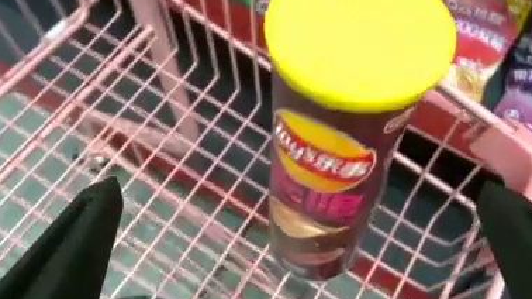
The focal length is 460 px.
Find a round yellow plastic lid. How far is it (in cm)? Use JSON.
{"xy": [361, 27], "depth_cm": 16.9}
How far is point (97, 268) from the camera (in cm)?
11.2
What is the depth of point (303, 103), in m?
0.169
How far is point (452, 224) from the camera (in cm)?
90.3
